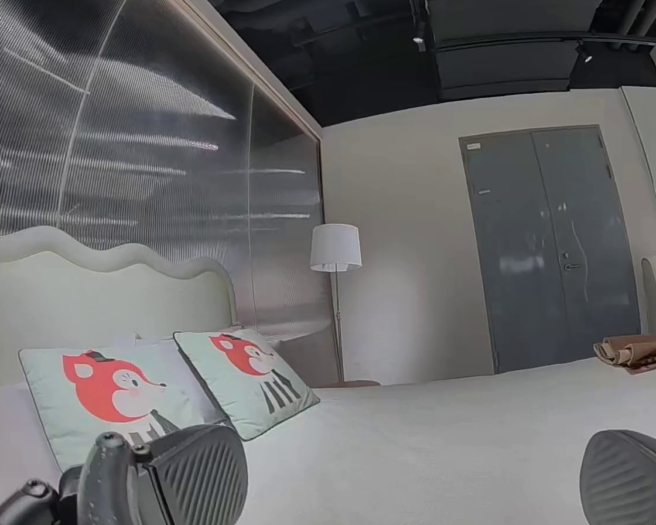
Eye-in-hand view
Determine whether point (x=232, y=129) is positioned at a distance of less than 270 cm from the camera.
yes
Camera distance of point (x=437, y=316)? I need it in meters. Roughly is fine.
Around 2.73 m.
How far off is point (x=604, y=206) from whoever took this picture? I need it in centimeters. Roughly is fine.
It's about 224 cm away.
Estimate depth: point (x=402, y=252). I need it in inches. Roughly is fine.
115 in.
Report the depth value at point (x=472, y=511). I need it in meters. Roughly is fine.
It's roughly 0.36 m from the lens.
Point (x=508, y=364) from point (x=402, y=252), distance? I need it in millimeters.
Roughly 1369 mm in a straight line.
